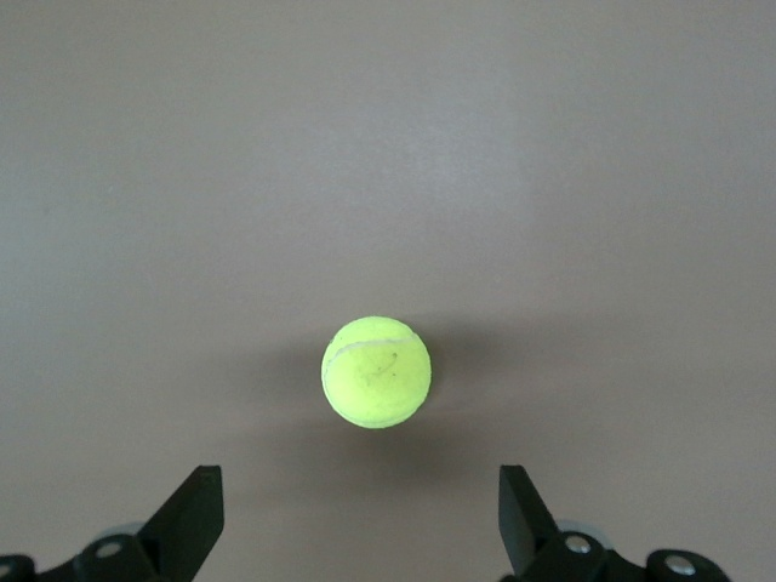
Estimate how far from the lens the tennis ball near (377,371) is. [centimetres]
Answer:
The depth is 25.1 centimetres.
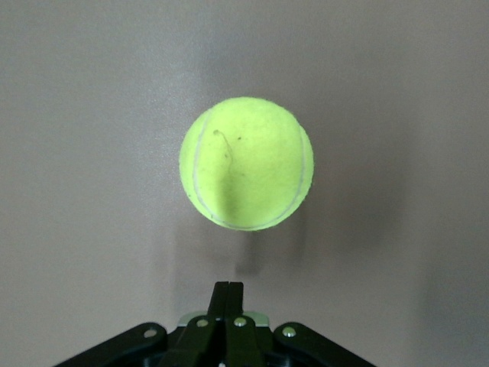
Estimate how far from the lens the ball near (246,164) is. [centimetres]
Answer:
The depth is 11.5 centimetres.
